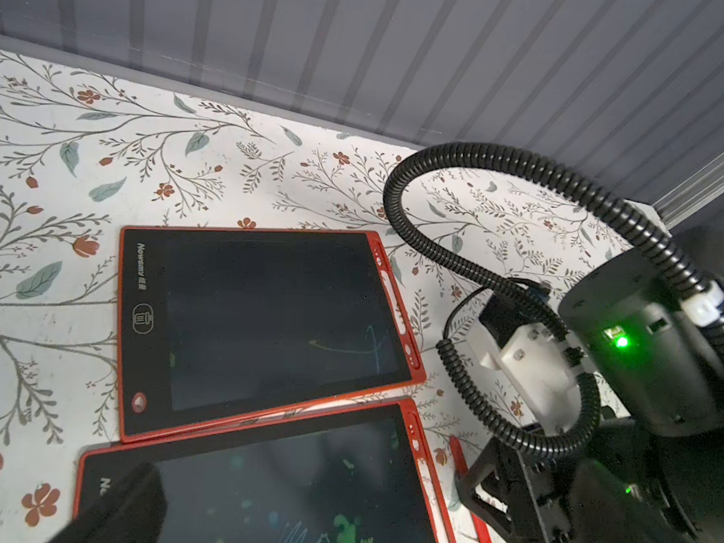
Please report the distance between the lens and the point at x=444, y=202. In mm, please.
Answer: approximately 492 millimetres
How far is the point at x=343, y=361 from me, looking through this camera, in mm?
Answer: approximately 332 millimetres
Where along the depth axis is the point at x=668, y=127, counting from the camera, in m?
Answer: approximately 0.611 metres
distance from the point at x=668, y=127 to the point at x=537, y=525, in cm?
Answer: approximately 62.6 centimetres
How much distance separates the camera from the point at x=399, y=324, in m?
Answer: approximately 0.376 metres
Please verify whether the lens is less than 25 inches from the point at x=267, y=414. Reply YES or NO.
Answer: YES
